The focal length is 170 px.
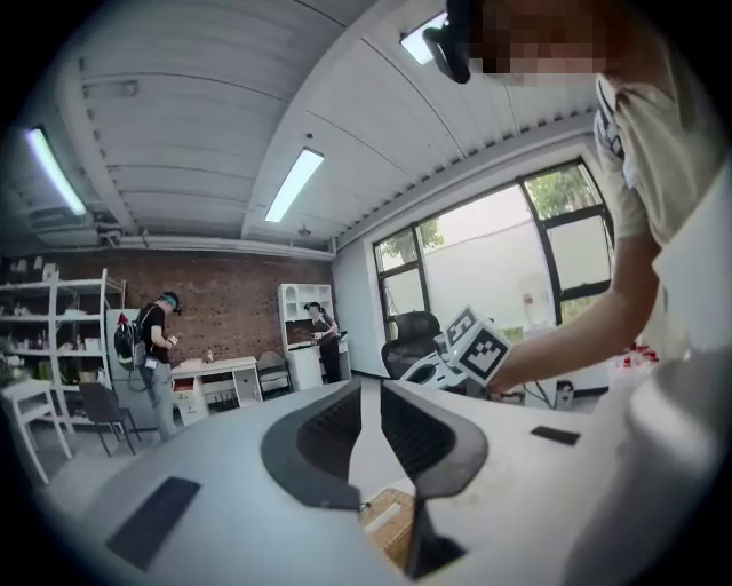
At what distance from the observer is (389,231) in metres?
2.956

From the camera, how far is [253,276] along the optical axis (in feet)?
9.070

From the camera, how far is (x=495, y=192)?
180.6 cm

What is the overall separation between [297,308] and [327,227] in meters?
1.619

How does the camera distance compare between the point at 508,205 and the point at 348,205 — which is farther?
the point at 348,205

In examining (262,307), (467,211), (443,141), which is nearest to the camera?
(443,141)

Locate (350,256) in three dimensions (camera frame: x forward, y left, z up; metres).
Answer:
(3.474, 0.368, 0.771)

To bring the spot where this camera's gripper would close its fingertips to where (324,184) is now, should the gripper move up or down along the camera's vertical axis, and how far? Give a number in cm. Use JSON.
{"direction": "up", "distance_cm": 148.7}

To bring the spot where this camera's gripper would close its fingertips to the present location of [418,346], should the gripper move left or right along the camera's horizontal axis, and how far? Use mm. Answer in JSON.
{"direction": "right", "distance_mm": 303}

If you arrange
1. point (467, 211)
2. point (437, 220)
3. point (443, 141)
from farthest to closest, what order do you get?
1. point (437, 220)
2. point (467, 211)
3. point (443, 141)

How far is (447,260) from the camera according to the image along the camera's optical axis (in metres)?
2.414

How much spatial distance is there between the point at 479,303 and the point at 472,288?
0.740 feet

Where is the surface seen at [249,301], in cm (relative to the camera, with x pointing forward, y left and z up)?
(266.2, 207.4, -12.7)

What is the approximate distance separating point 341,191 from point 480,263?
2.171 metres

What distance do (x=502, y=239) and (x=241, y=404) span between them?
168.95 inches

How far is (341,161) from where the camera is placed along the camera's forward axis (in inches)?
65.40

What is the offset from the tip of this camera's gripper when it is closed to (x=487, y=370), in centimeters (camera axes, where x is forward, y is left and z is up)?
(7.6, -14.7, -4.5)

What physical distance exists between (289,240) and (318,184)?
1.726 metres

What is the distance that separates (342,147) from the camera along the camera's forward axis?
145.9 cm

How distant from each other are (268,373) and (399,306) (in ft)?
8.339

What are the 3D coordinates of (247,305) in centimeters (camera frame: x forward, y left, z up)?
(263.0, 210.1, -18.6)

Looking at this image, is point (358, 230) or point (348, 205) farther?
point (358, 230)

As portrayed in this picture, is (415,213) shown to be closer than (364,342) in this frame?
Yes

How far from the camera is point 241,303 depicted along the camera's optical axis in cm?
256.3

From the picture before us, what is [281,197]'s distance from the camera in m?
1.609

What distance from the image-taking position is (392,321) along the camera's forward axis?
312.6cm

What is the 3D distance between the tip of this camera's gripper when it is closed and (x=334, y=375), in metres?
3.035
